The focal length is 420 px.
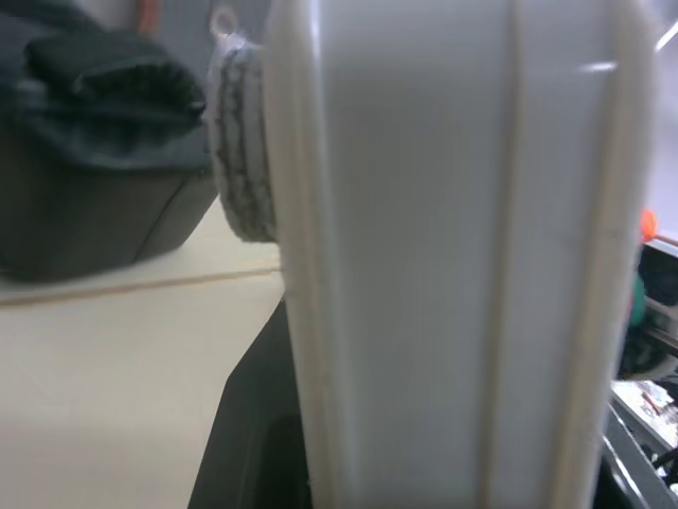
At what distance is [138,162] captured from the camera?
0.911 feet

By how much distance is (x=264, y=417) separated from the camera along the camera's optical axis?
0.058 meters

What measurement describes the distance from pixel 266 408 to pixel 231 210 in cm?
2.8

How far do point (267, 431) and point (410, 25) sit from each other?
0.179 feet

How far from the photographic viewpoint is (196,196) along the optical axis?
344 mm

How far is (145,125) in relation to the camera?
27.4 centimetres

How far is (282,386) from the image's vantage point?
0.200ft

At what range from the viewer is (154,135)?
0.280 metres

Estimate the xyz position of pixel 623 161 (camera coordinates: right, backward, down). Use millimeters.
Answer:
(34, -49, -11)

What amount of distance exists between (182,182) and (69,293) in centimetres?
11.0

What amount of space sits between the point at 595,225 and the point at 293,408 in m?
0.047

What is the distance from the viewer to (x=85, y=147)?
0.251 m

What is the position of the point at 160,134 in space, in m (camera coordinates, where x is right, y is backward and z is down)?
(-0.122, -0.283, -0.083)

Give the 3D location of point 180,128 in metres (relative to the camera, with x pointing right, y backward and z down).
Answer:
(-0.112, -0.293, -0.090)

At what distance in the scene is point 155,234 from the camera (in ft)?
1.097

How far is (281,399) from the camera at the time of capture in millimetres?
60
